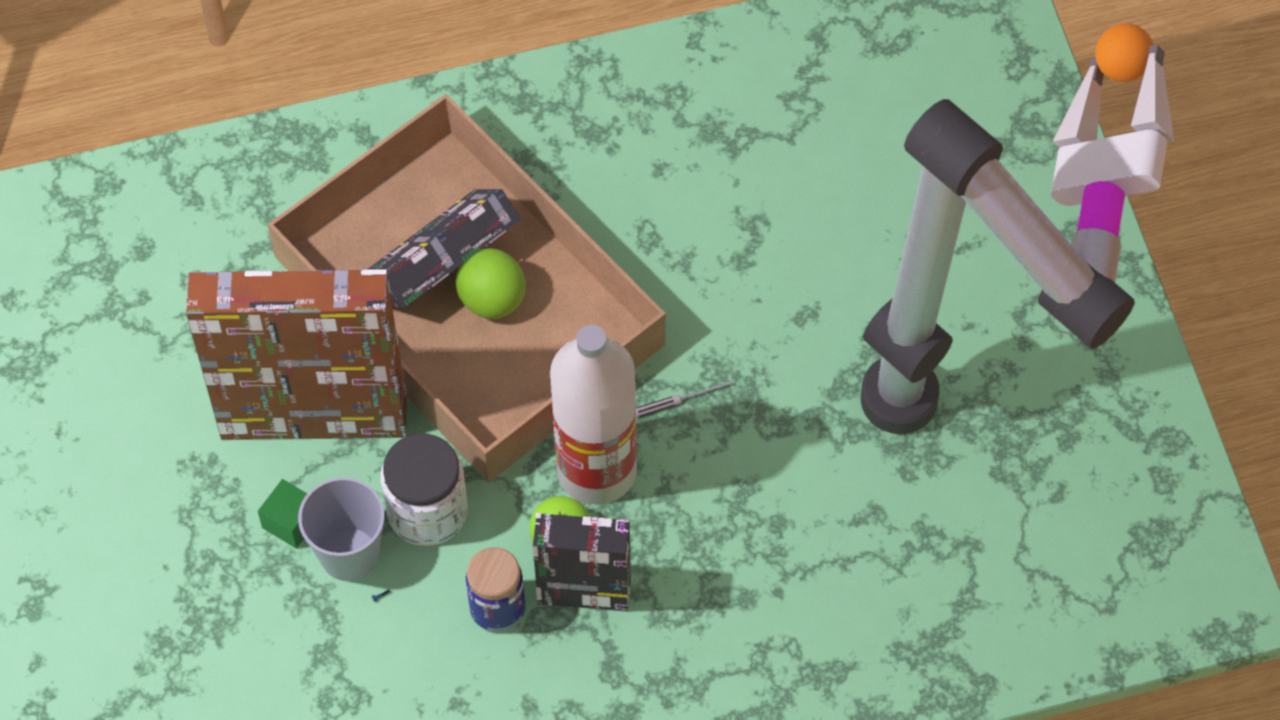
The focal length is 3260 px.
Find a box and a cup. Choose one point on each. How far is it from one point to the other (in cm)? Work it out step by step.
Box: pixel (582, 561), depth ≈ 340.6 cm
Cup: pixel (343, 527), depth ≈ 355.5 cm
Offset in the image plane ≈ 26.5 cm
Depth offset = 355.5 − 340.6 = 14.9 cm
Straight-line distance = √(offset in the image plane² + depth offset²) = √(26.5² + 14.9²) = 30.4 cm
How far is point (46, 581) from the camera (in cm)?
353.7
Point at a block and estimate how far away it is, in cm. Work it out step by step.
Position in the image: (283, 513)
Opposite edges: (274, 535), (301, 490)
Size in the image = √((301 − 274)² + (535 − 490)²) = 52 px
True size ≈ 5.8 cm
Depth = focal length × true size / size in the image = 3260 × 5.8 / 52 = 363.6 cm
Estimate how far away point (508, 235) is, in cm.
372.7
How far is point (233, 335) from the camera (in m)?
3.391
